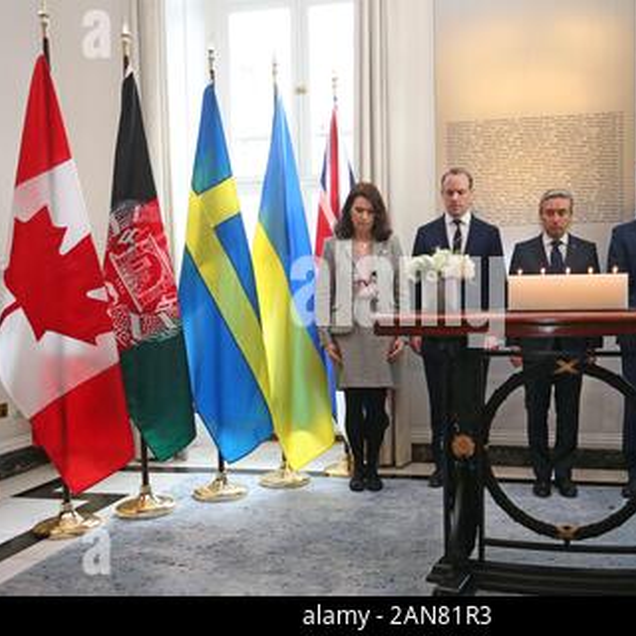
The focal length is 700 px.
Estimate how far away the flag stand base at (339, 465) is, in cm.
388.7
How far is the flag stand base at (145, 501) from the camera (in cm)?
315.4
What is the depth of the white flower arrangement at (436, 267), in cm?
220.9
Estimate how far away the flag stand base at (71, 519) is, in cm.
292.0
